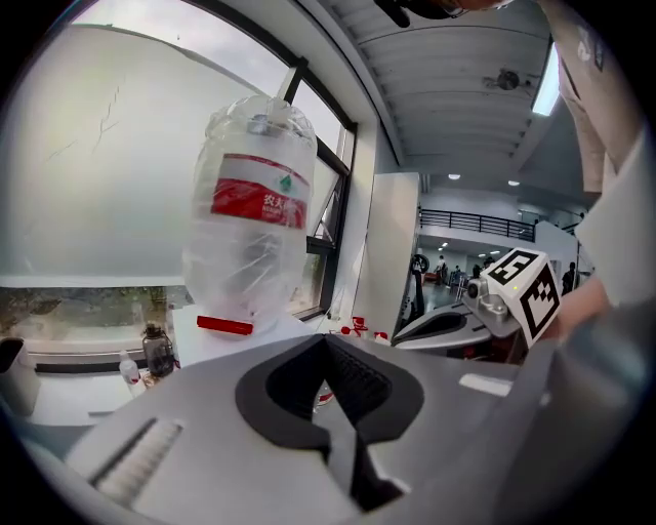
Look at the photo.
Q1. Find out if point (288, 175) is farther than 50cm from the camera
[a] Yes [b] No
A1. [b]

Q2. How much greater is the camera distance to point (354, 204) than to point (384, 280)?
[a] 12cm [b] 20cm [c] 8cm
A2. [b]

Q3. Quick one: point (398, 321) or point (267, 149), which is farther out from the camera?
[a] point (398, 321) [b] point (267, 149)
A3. [a]

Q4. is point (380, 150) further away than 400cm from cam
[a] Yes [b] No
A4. [b]

